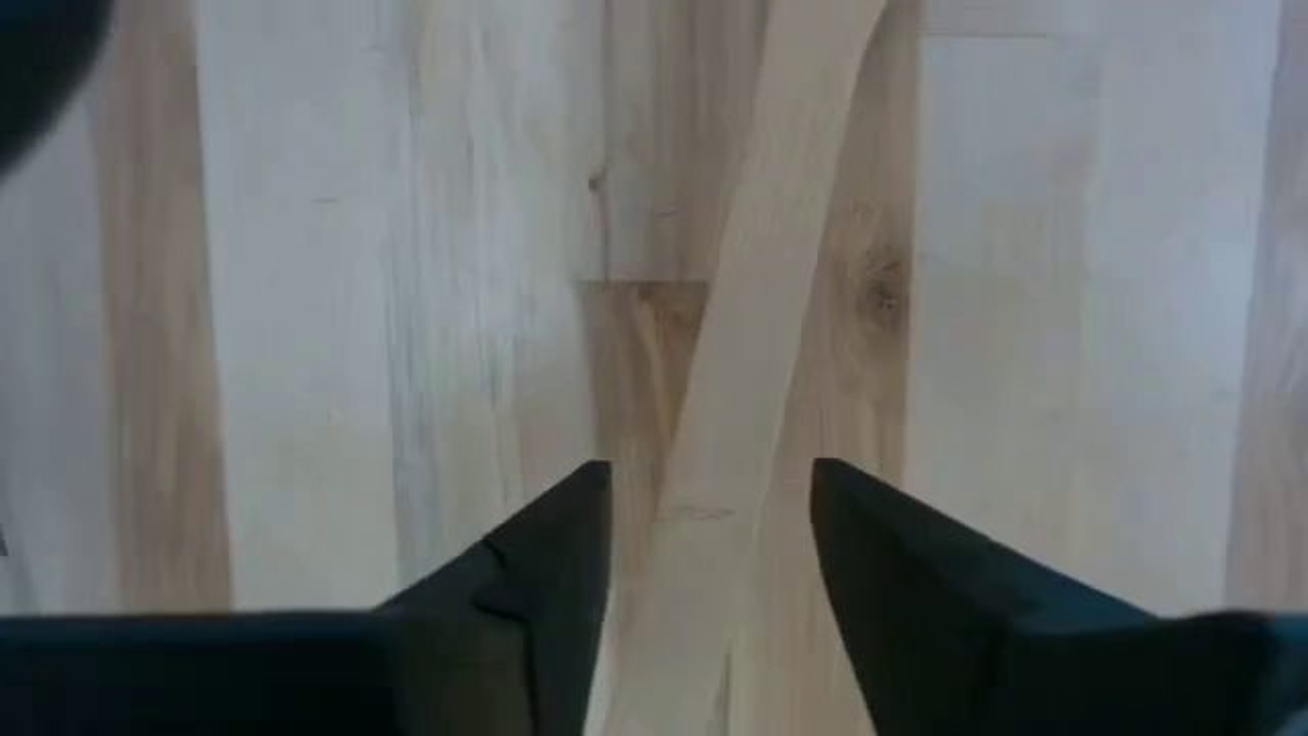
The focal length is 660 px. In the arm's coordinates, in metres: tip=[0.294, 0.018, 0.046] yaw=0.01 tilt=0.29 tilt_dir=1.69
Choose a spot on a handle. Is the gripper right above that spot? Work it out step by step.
Handle: pixel (767, 307)
Going straight down, the gripper lands at: (706, 437)
Offset right in the picture ≈ 0.014 m
Offset up in the picture ≈ 0.033 m
Picture right, in the arm's axes = (cos(yaw), sin(yaw)) = (cos(0.01), sin(0.01)) = (1.000, 0.010)
Picture up, in the arm's axes = (-sin(yaw), cos(yaw)) = (-0.010, 1.000)
Move = offset right × picture right + offset up × picture up = 0.014 × (1.000, 0.010) + 0.033 × (-0.010, 1.000) = (0.014, 0.033) m
Target = tip + move = (0.294, 0.018) + (0.014, 0.033) = (0.308, 0.051) m
Distance to move = √(0.014² + 0.033²) = 0.036 m
Lined up (within 0.02 m)? 0.036 ≥ 0.02, so no
